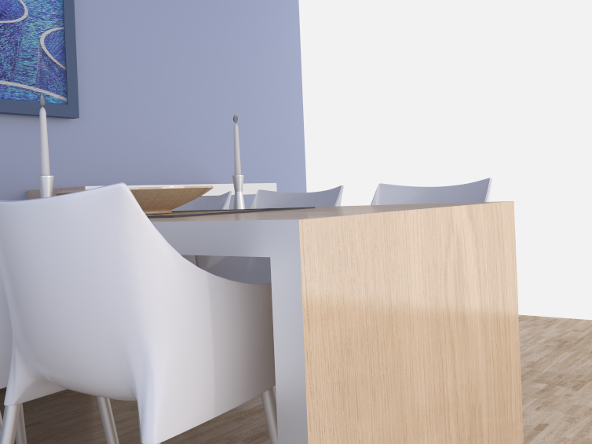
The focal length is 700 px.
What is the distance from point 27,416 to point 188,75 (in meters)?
2.25

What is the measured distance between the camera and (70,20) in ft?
11.3

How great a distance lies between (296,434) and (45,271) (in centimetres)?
52

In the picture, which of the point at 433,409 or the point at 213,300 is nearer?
the point at 213,300

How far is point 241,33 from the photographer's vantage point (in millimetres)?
4525

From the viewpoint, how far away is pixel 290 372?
124cm

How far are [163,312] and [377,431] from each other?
514mm

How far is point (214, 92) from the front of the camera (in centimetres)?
433

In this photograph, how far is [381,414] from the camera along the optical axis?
1.41 meters

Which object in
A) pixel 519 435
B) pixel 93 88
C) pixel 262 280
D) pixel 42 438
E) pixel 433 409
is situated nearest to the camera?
pixel 433 409

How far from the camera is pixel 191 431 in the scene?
233cm

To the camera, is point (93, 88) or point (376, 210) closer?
point (376, 210)

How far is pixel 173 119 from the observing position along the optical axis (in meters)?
4.07

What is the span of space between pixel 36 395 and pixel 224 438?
0.91 metres

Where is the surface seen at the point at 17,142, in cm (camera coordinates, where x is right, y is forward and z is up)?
(-131, 331, 38)

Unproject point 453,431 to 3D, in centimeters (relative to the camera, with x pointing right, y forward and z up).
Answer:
(37, 166, -50)

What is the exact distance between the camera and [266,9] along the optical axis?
4726mm

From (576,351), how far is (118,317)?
2.56 m

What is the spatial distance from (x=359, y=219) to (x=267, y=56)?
357 cm

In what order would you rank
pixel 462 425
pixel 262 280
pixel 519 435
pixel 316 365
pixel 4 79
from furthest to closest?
1. pixel 4 79
2. pixel 262 280
3. pixel 519 435
4. pixel 462 425
5. pixel 316 365

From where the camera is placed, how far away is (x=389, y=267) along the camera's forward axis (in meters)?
1.44

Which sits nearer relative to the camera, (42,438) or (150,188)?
(150,188)

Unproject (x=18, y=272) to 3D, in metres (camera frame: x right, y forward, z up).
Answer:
(-0.49, 1.25, -0.09)
